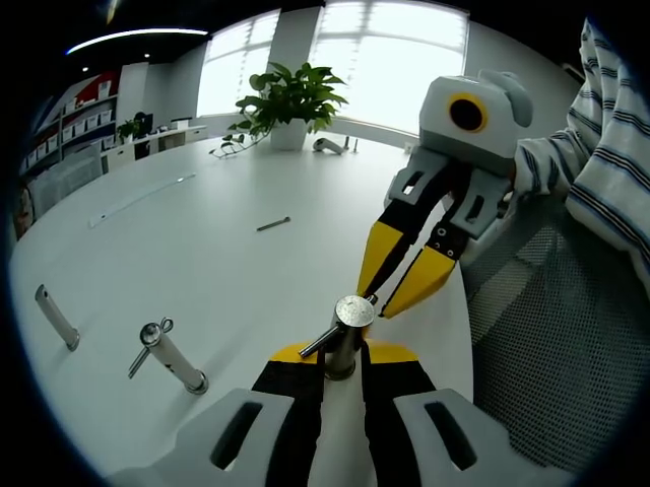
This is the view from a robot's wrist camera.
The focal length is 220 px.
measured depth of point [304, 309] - 17.1 centimetres
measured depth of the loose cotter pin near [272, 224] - 27.0 centimetres
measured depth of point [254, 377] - 11.4 centimetres
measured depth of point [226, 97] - 246.2 centimetres
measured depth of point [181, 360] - 7.8 centimetres
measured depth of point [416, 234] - 13.7 centimetres
